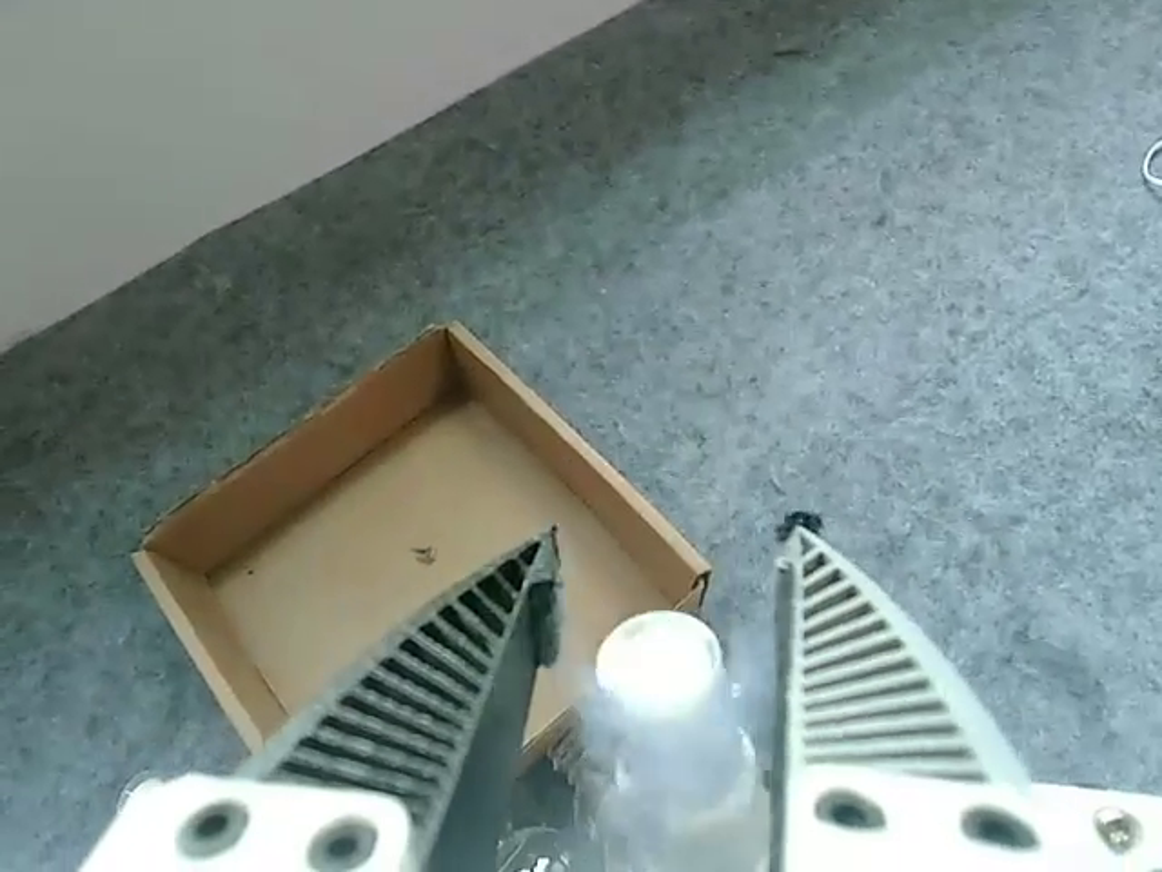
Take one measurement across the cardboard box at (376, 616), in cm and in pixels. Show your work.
True size ≈ 15.4 cm
Opposite edges: (231, 719), (601, 458)
Size in pixels = √((601 - 231)² + (719 - 458)²) = 453 px
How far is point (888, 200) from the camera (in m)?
0.413
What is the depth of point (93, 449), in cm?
38.1
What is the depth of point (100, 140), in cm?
37.6
